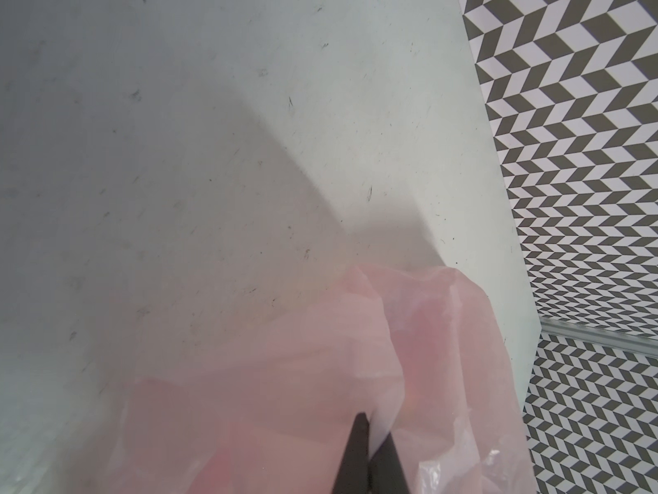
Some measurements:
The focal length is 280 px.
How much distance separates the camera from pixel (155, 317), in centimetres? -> Pixel (155, 317) sits about 12.2 centimetres away.
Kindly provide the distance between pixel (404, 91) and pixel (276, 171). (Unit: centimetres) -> The distance is about 13.6 centimetres.
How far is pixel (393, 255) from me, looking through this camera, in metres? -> Maybe 0.228 metres.
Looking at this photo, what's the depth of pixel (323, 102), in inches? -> 6.8 inches from the camera.
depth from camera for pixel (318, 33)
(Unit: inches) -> 6.6 inches from the camera.
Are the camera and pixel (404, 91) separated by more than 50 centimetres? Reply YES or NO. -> NO
